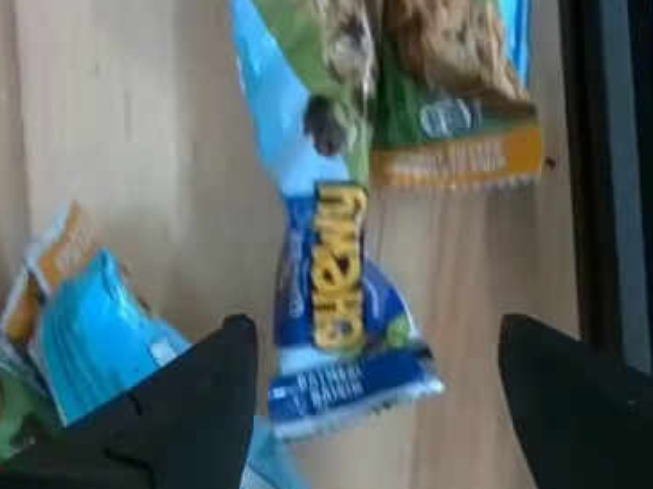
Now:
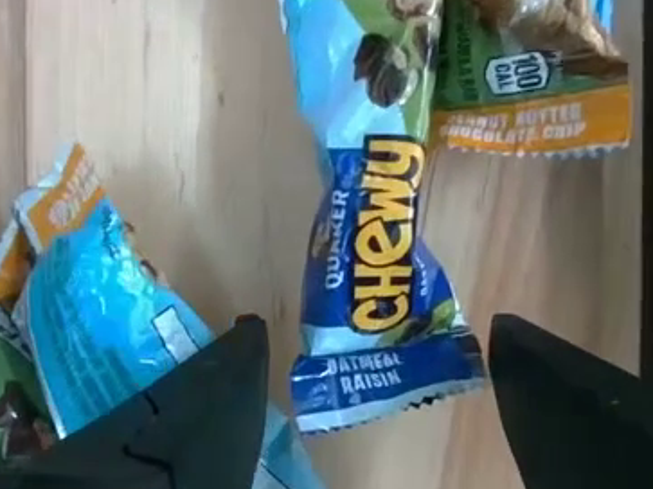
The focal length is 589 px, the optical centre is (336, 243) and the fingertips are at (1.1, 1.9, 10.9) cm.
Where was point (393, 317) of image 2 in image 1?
[350, 336]
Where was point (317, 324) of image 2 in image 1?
[285, 347]
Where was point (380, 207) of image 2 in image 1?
[331, 243]
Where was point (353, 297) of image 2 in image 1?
[313, 322]
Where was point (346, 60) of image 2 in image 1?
[296, 118]
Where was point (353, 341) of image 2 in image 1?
[318, 359]
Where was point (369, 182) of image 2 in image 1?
[320, 222]
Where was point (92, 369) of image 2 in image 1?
[98, 391]
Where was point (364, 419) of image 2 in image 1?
[331, 426]
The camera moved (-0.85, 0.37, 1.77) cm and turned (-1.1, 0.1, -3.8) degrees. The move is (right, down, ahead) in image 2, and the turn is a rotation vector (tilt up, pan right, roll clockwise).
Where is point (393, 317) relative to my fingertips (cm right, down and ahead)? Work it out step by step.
Match in image 1: (350, 336)
Lens distortion: small
With the camera's turn undone = (350, 336) rotated by (1.1, -0.1, 3.8) degrees = (343, 325)
Parallax in x = 343 - 393 = -50 px
Pixels from centre = 343 - 336 = 7 px
Depth = (focal length × move right - pixels from centre × move ahead) / parallax = (589 × (-0.85) - 7 × 1.77) / (-50) = (-500.65 - 12.39) / (-50) = -513.04 / (-50) = 10.3 cm
Right of the camera = (x - centre x) × depth / focal length = (393 - 336) × 10.3 / 589 = 1.0 cm
Down from the camera = (y - centre y) × depth / focal length = (317 - 243) × 10.3 / 589 = 1.3 cm
From the fingertips = (right, down, depth) - fingertips = (1.0, 1.3, 10.3) - (1.1, 1.9, 10.9) = (-0.1, -0.6, -0.6) cm
Would closing now pinch that exact spot? yes
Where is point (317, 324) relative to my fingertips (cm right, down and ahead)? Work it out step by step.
Match in image 1: (285, 347)
Lens distortion: small
With the camera's turn undone = (285, 347) rotated by (1.1, -0.1, 3.8) degrees = (278, 332)
Parallax in x = 278 - 317 = -39 px
Pixels from centre = 278 - 336 = -58 px
Depth = (focal length × move right - pixels from centre × move ahead) / parallax = (589 × (-0.85) - (-58) × 1.77) / (-39) = (-500.65 - (-102.66)) / (-39) = -397.99 / (-39) = 10.2 cm
Right of the camera = (x - centre x) × depth / focal length = (317 - 336) × 10.2 / 589 = -0.3 cm
Down from the camera = (y - centre y) × depth / focal length = (324 - 243) × 10.2 / 589 = 1.4 cm
From the fingertips = (right, down, depth) - fingertips = (-0.3, 1.4, 10.2) - (1.1, 1.9, 10.9) = (-1.4, -0.5, -0.7) cm
Would closing now pinch that exact spot? yes
